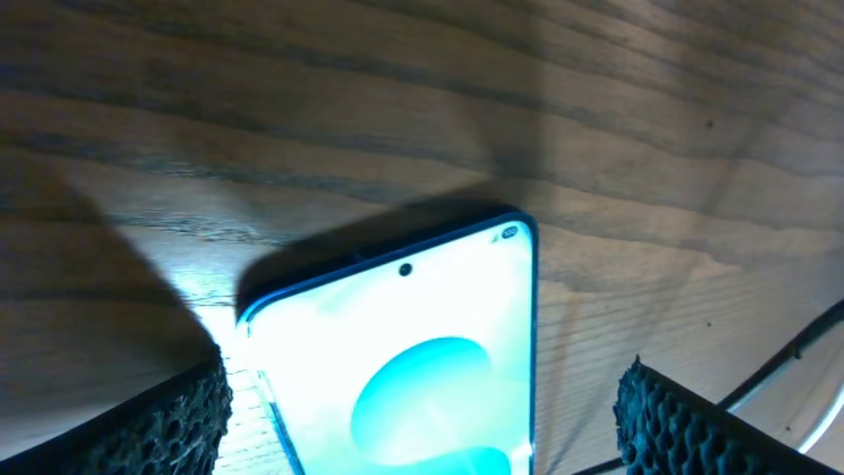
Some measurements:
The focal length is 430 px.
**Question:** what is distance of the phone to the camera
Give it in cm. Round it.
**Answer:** 10

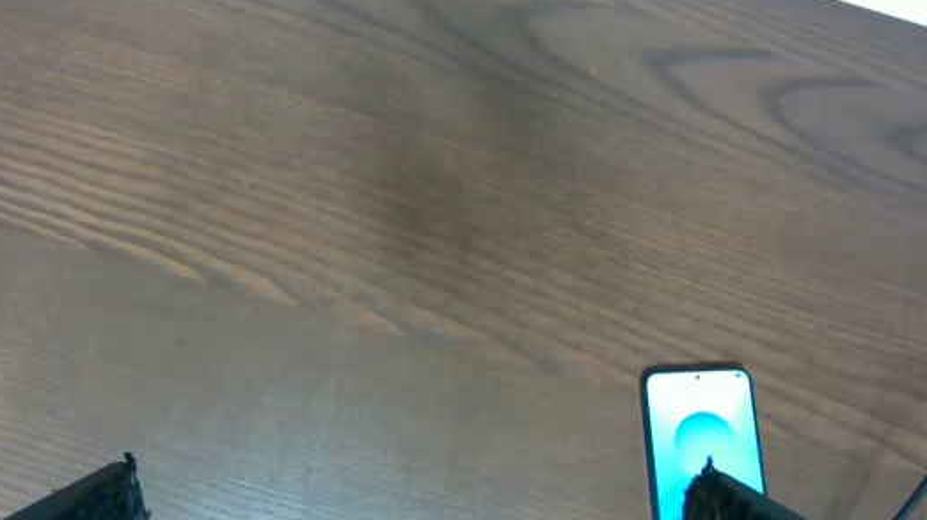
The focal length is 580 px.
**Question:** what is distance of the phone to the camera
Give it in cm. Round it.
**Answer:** 38

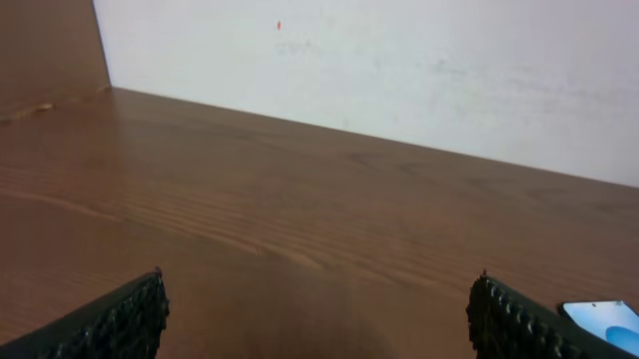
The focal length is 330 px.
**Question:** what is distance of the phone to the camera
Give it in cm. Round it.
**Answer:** 30

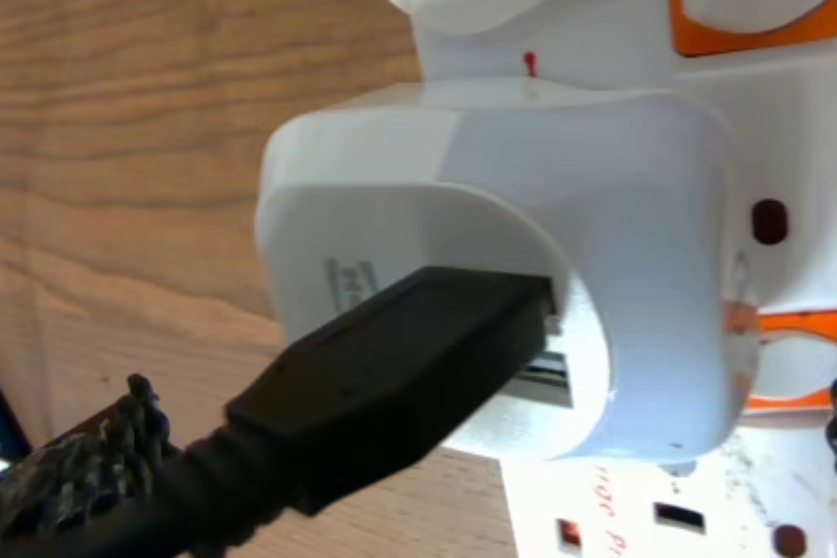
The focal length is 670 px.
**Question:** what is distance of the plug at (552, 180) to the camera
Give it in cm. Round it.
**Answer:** 7

